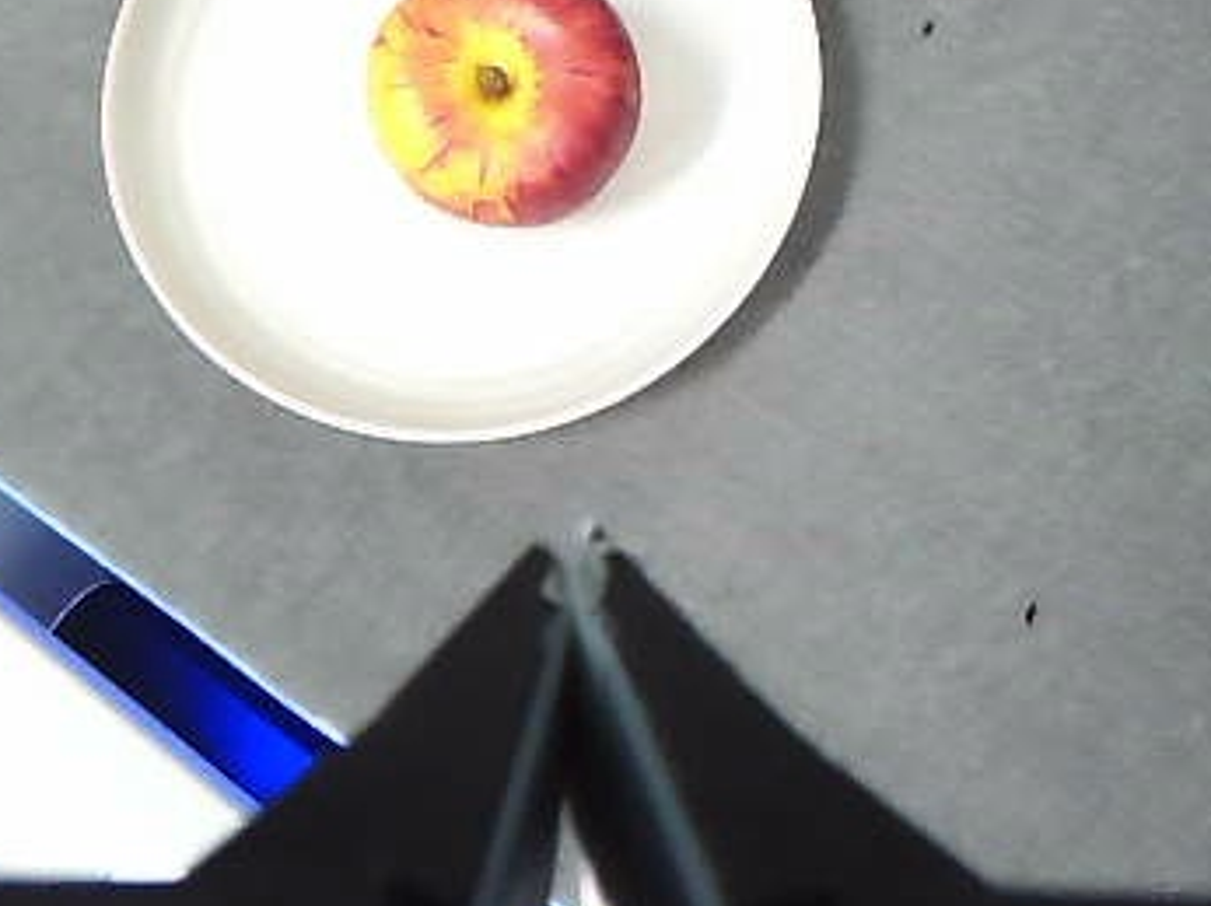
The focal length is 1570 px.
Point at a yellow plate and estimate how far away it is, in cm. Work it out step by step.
Position in the image: (267, 246)
Opposite edges: (106, 101), (817, 101)
Size in pixels = 817 - 106 = 711 px
Physical size ≈ 19.7 cm
Distance = focal length × physical size / size in pixels = 1570 × 19.7 / 711 = 43.5 cm
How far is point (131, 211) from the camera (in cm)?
43.4
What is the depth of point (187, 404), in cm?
44.3
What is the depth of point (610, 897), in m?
0.11
